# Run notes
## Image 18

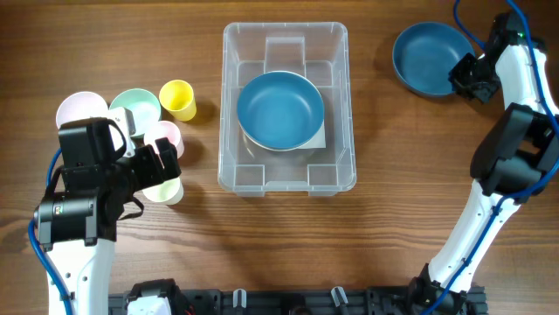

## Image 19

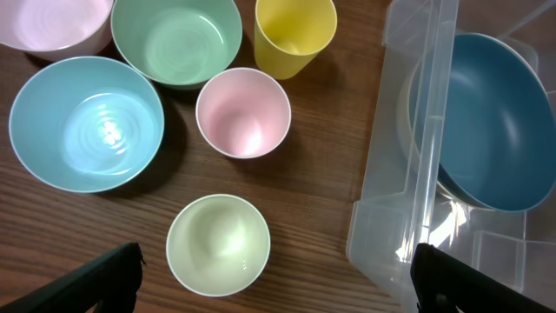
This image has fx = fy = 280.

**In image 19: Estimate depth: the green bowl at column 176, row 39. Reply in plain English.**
The green bowl at column 176, row 39 is at a depth of 30.8 centimetres.

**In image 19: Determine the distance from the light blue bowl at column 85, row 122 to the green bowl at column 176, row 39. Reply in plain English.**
The direct distance between the light blue bowl at column 85, row 122 and the green bowl at column 176, row 39 works out to 12.7 centimetres.

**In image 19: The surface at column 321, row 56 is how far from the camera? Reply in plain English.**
The camera is separated from the surface at column 321, row 56 by 34.3 centimetres.

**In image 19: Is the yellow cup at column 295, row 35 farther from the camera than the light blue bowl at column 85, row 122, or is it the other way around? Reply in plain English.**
Of the yellow cup at column 295, row 35 and the light blue bowl at column 85, row 122, the more remote from the camera is the yellow cup.

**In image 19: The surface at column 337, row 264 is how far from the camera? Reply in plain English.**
The camera is separated from the surface at column 337, row 264 by 31.3 centimetres.

